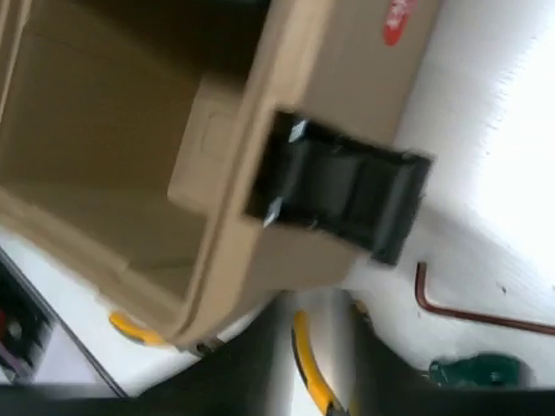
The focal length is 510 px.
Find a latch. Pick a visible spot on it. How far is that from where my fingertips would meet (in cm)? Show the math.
Where the fingertips would meet: at (314, 301), depth ≈ 14.9 cm
Latch: at (335, 193), depth ≈ 22.0 cm
Forward = object depth - fingertip depth = 22.0 - 14.9 = 7.1 cm
Right of the fingertips ≈ 0.6 cm
Down from the fingertips ≈ -3.9 cm
Straight-line distance = sqrt(forward^2 + right^2 + down^2) = sqrt(7.1^2 + 0.6^2 + (-3.9)^2) = 8.1 cm
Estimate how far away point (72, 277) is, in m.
0.541
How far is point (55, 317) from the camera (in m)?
0.552
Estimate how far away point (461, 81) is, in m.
0.343
